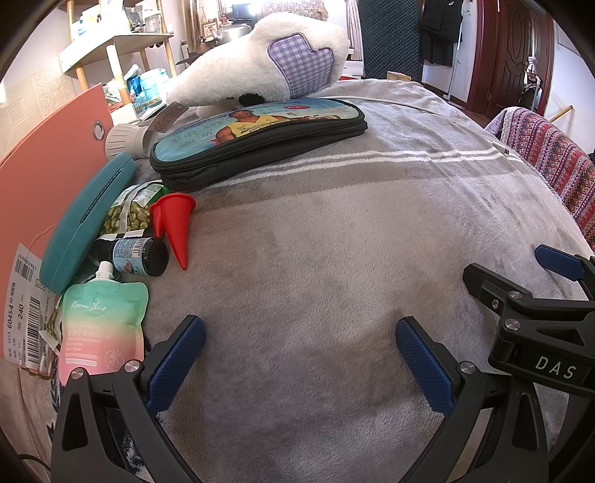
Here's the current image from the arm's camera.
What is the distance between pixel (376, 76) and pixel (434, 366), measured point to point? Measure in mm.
4985
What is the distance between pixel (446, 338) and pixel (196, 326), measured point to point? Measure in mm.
157
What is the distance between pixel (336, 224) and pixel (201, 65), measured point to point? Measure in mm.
390
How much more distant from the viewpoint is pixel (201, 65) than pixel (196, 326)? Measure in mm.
173
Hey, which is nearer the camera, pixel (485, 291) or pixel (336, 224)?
pixel (485, 291)
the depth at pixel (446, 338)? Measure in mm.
121
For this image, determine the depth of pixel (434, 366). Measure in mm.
72
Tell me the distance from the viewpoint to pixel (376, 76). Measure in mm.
3317
